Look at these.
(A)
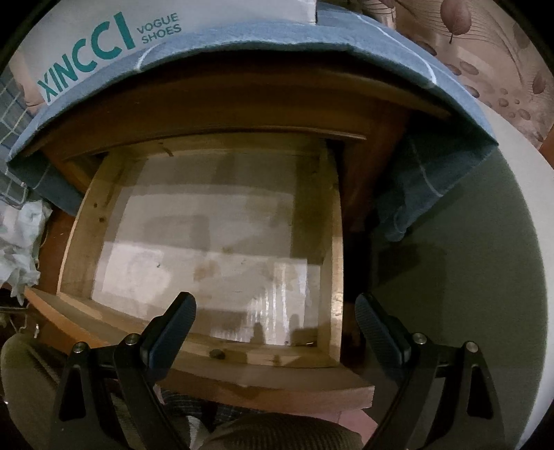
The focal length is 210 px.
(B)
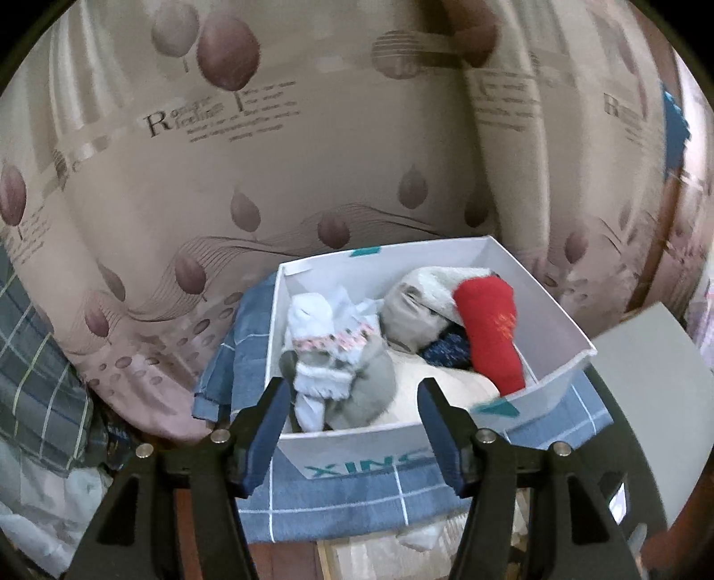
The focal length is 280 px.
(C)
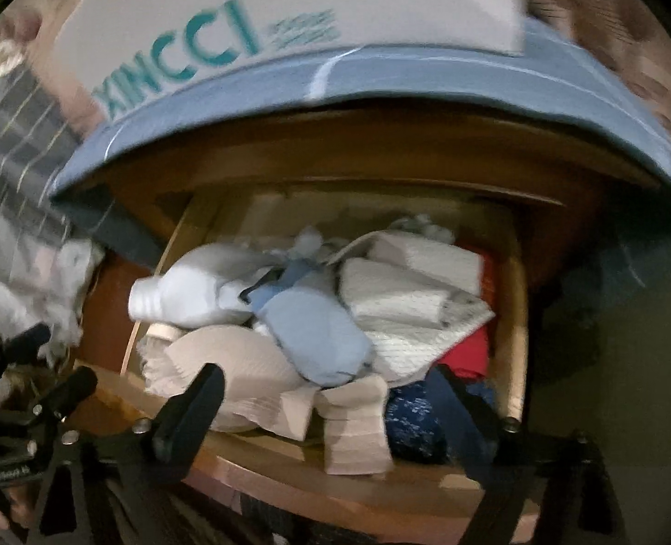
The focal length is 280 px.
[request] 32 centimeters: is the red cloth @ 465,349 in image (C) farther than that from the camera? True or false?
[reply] false
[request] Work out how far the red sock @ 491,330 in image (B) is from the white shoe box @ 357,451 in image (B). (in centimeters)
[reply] 15.8
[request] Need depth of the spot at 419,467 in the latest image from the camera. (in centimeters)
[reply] 15.4
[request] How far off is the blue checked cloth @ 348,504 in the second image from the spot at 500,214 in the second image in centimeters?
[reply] 42.5
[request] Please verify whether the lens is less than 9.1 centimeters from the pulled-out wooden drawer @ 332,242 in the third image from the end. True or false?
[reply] false
